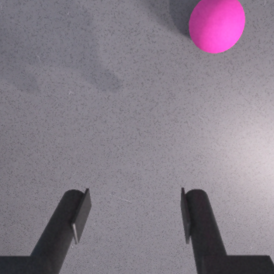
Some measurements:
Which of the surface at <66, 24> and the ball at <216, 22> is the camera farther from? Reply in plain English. It would be the surface at <66, 24>.
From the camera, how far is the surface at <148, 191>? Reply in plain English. Depth: 225 mm.
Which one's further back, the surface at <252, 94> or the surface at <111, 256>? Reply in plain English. The surface at <111, 256> is more distant.
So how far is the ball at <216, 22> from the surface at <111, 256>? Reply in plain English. Best guess: 241 mm.
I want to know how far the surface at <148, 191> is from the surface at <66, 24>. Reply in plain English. Close to 155 mm.
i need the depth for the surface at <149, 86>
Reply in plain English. About 192 mm.
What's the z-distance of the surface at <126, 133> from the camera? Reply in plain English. The camera is 207 mm from the surface at <126, 133>.
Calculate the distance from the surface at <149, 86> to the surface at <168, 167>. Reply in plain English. 75 mm
